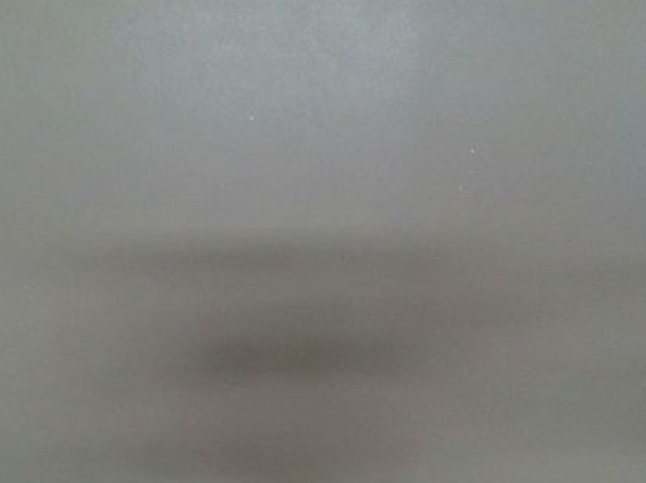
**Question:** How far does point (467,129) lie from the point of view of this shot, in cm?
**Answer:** Roughly 53.1 centimetres.

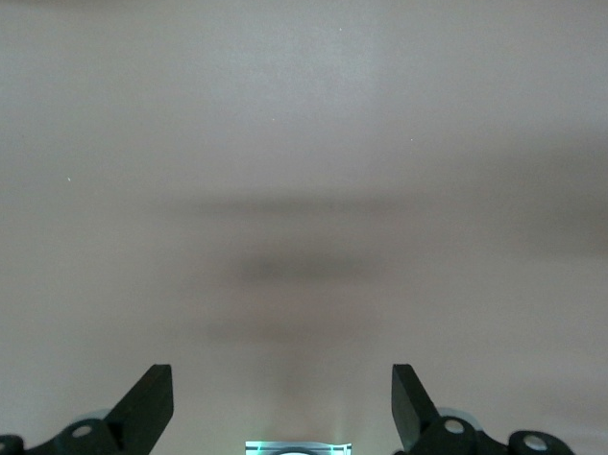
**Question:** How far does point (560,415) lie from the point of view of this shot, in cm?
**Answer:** Roughly 66.6 centimetres.

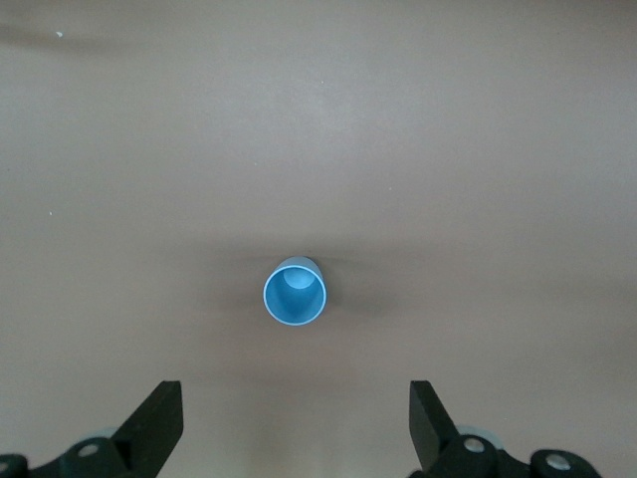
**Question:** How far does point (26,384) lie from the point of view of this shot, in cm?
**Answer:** Roughly 61.9 centimetres.

